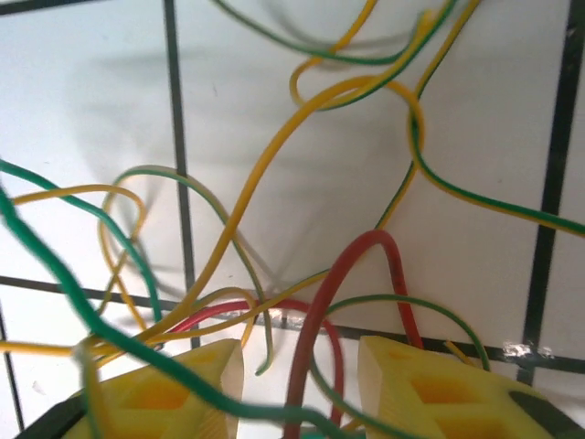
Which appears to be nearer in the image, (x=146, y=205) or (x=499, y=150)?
(x=499, y=150)

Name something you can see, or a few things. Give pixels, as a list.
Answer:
- red cable (315, 320)

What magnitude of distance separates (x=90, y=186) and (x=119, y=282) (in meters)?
0.035

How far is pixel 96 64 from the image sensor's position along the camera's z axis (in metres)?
0.114

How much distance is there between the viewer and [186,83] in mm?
106

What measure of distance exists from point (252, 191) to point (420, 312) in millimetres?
58

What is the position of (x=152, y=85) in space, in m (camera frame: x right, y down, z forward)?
(-0.043, -0.042, 0.109)

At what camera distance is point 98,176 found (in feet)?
0.404

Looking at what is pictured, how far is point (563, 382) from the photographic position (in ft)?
0.299

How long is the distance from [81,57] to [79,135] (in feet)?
0.082

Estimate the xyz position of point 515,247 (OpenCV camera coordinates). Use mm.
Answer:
(55, 6, 88)

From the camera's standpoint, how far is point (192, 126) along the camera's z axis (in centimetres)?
10.8

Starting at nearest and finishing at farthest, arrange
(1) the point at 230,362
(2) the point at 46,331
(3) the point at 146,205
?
(1) the point at 230,362 → (3) the point at 146,205 → (2) the point at 46,331

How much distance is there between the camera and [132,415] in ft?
0.194

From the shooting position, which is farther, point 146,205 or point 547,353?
point 146,205

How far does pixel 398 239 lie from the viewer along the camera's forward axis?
0.096m

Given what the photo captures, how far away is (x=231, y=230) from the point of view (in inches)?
4.27

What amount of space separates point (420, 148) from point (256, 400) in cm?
9.6
